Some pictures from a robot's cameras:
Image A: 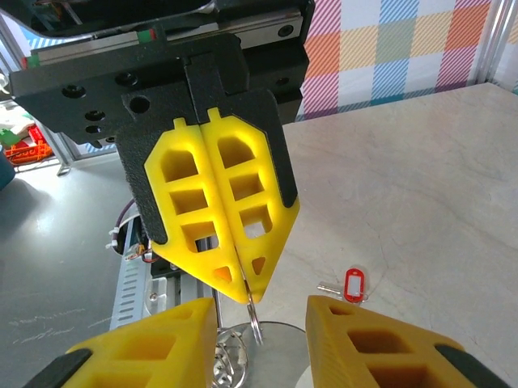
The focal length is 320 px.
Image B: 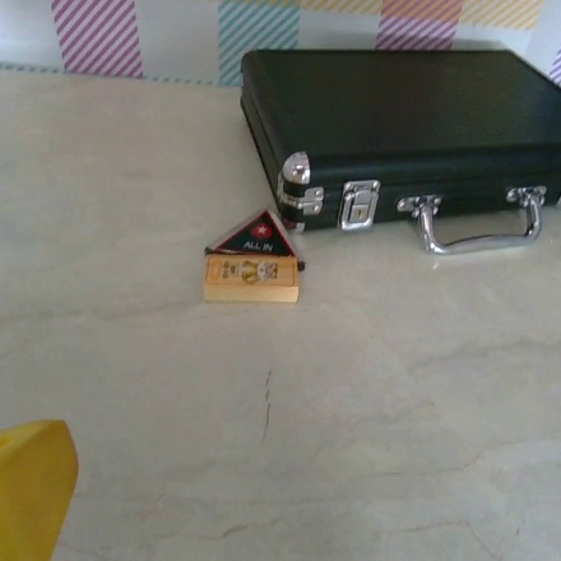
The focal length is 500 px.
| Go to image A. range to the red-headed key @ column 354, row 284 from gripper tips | 325 mm. |
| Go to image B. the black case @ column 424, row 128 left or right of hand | Right. |
